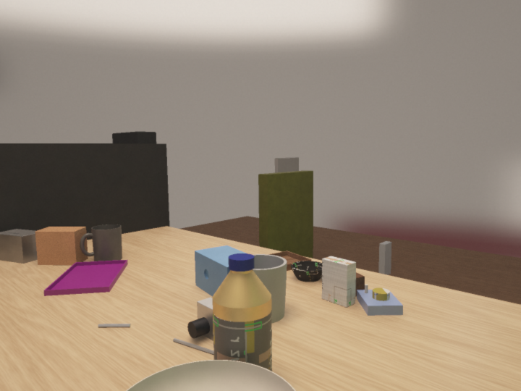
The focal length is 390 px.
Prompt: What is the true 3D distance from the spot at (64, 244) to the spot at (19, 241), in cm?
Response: 12.3 centimeters

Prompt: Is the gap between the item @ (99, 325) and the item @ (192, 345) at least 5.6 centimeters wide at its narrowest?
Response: yes

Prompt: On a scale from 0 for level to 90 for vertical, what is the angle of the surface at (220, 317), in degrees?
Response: 89 deg

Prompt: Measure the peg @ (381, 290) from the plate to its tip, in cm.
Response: 1.3 centimeters

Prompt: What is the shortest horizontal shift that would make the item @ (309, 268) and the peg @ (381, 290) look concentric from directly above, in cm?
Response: 19.3 centimeters

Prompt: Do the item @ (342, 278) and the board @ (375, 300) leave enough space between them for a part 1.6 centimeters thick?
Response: no

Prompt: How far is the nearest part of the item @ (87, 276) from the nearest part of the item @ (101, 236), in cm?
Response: 1.9 centimeters

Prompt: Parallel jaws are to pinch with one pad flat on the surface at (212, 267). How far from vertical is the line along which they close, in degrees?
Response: 90 deg

